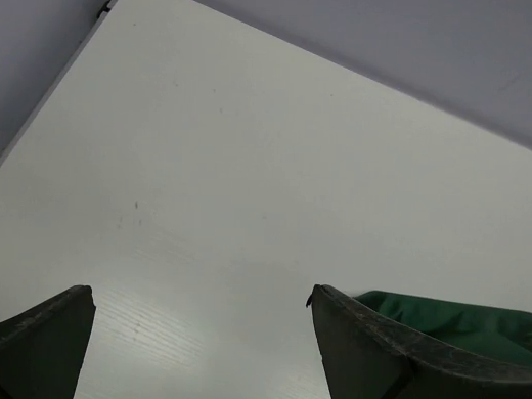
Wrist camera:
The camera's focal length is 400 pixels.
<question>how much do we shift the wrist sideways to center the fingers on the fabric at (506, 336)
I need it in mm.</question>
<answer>316mm right.</answer>
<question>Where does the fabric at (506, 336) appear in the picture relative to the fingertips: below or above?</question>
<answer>Below.</answer>
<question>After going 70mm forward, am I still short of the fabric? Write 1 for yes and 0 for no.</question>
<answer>1</answer>
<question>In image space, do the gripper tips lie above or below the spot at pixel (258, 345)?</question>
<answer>Above.</answer>
